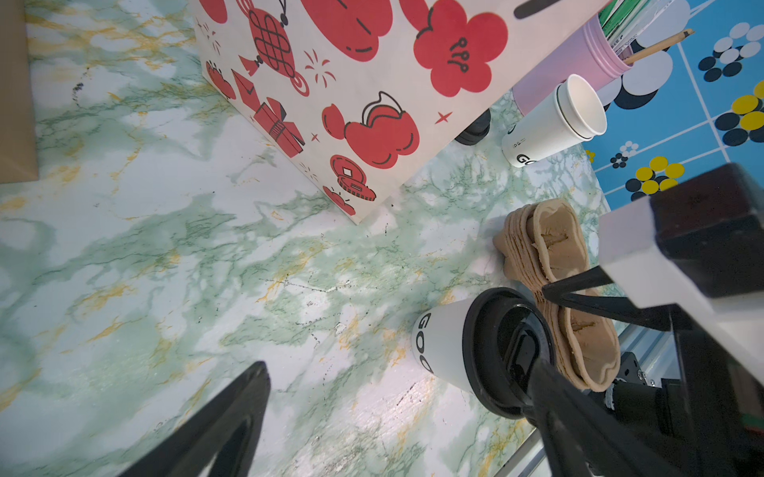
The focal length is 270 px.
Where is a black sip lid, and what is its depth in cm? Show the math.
Location: (505, 336)
Edge pixels: (477, 398), (531, 302)
Size in the image = √((531 − 477)² + (398 − 302)²) = 110 px
Real size ≈ 8.0 cm
Depth = focal length × real size ÷ size in the image = 270 × 8.0 ÷ 110 = 19.6 cm
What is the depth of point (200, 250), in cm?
22.7
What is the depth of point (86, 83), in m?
0.22
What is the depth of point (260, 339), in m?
0.23
